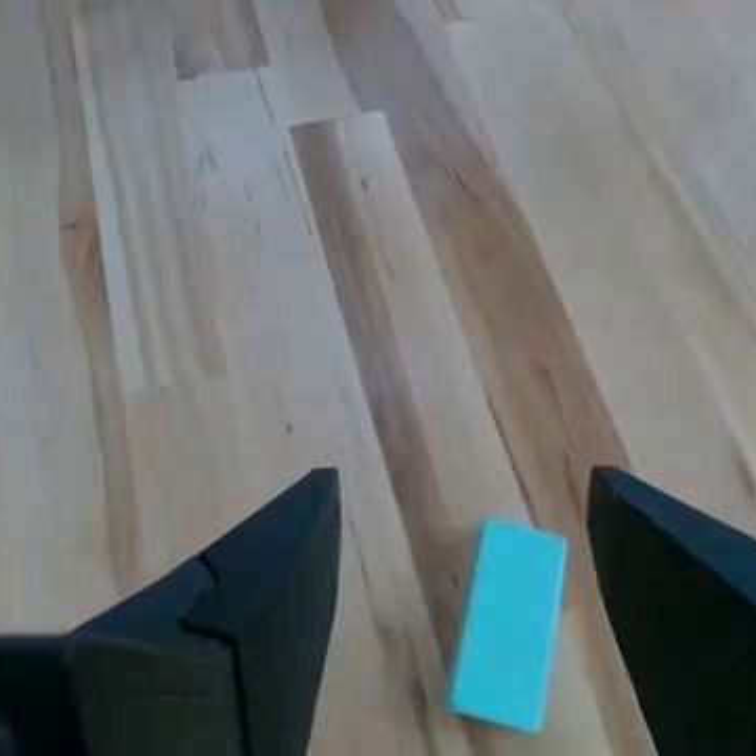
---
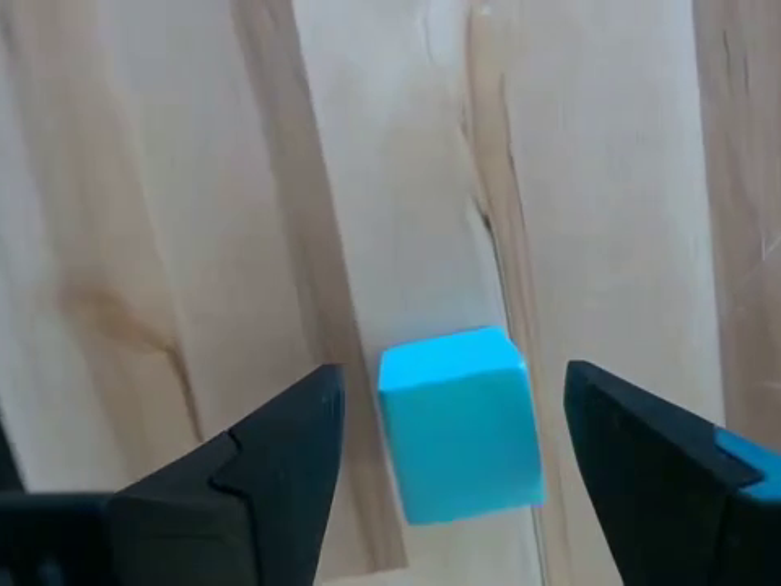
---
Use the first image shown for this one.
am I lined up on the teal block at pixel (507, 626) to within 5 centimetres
no
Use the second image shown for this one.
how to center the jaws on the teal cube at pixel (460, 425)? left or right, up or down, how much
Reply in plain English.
That's 0.1 centimetres to the left and 0.5 centimetres down.
